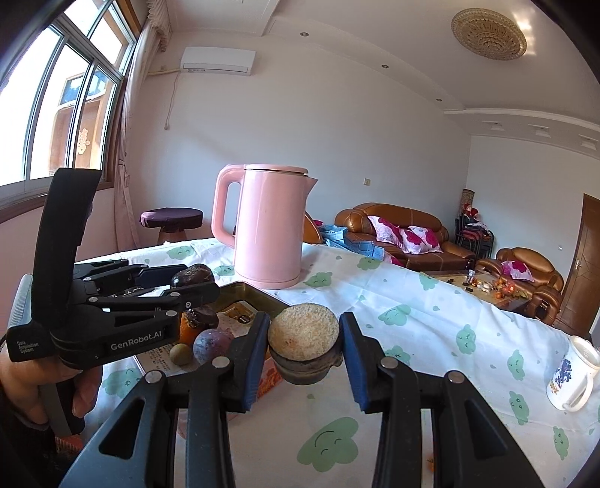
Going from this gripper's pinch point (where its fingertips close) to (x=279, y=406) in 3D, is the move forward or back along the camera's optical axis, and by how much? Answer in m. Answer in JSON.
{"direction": "forward", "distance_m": 0.063}

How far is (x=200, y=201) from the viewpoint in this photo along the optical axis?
7.389 ft

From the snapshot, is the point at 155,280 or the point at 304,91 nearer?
the point at 155,280

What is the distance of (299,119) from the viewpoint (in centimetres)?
231.3

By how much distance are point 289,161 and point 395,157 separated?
5.221 ft

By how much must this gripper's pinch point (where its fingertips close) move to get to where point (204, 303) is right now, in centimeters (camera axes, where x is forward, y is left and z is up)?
(3.9, 7.8, 0.1)

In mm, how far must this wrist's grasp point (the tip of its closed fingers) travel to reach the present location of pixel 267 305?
204

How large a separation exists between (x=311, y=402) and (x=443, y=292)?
33.0 centimetres

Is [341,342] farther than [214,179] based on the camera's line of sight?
No

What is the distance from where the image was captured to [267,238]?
0.414 meters

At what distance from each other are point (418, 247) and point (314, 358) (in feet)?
9.047

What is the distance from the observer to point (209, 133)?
2.041 metres

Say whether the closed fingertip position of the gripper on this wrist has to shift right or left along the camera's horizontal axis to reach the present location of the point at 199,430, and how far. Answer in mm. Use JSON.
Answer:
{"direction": "left", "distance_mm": 29}

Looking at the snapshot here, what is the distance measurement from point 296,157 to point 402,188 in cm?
168.9

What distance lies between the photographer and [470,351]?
0.287m

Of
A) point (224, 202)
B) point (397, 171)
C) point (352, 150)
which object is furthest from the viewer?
point (397, 171)

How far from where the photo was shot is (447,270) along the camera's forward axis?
2.526 metres

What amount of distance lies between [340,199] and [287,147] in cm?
93.4

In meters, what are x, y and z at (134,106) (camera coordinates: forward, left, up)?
(1.422, 1.650, 1.487)

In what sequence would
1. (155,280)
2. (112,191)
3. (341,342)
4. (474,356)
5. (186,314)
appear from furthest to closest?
1. (112,191)
2. (474,356)
3. (186,314)
4. (155,280)
5. (341,342)

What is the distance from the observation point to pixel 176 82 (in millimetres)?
1663

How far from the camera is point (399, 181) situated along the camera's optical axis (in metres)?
3.042

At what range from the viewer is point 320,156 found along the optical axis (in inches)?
100.58

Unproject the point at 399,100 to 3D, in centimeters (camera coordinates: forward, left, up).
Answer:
(260.7, -143.7, 234.6)

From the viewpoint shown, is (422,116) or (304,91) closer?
(304,91)

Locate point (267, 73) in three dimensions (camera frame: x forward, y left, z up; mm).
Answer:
(1978, 401, 2101)

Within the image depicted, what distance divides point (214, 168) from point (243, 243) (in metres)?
2.159
